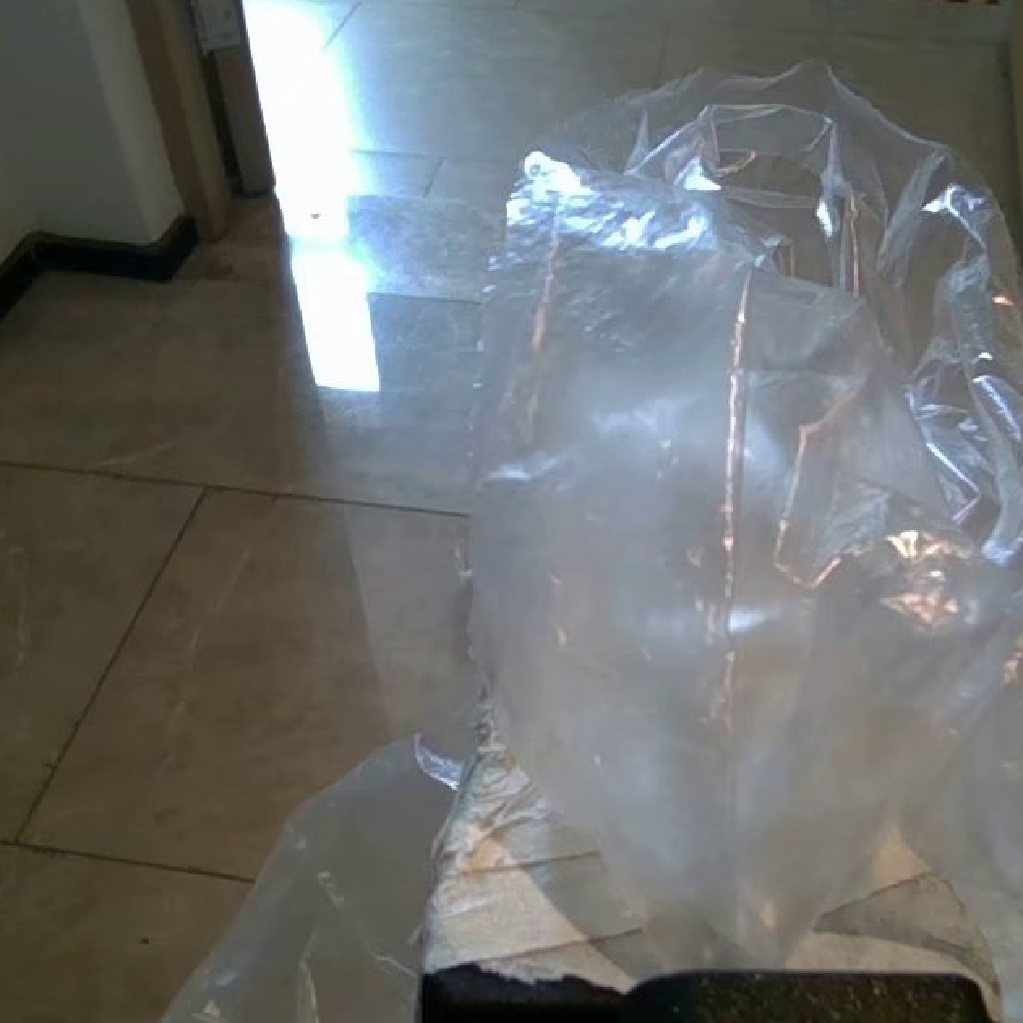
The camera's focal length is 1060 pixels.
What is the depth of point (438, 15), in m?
2.01
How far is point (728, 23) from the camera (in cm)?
200.5
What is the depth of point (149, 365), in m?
1.25
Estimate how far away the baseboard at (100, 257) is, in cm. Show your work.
True size ≈ 19.9 cm
Edge pixels: (40, 265), (195, 246)
Size in the image = √((195 − 40)² + (265 − 246)²) = 156 px
Depth = focal length × true size ÷ size in the image = 1060 × 19.9 ÷ 156 = 135.2 cm
